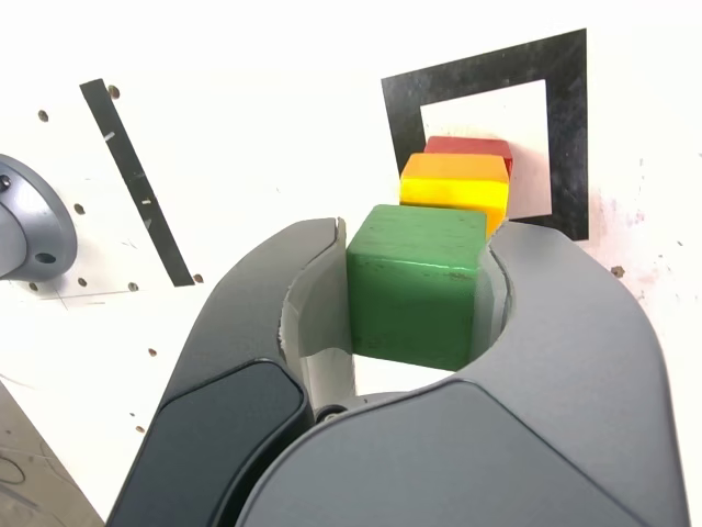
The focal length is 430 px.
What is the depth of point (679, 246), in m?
0.225
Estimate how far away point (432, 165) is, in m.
0.178
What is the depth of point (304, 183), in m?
0.264
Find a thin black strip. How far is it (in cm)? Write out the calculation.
Pixel: (99, 99)
Endpoints: (90, 82), (185, 284)
Size in pixels = sqrt((185 - 90)^2 + (284 - 82)^2) = 223 px
True size ≈ 14.9 cm
Distance from the camera = focal length * true size / size in pixels = 430 * 14.9 / 223 = 28.7 cm
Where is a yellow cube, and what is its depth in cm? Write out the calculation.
Pixel: (472, 181)
Endpoints: (402, 180), (507, 198)
Size in pixels = sqrt((507 - 402)^2 + (198 - 180)^2) = 107 px
True size ≈ 4.0 cm
Distance from the camera = focal length * true size / size in pixels = 430 * 4.0 / 107 = 16.1 cm
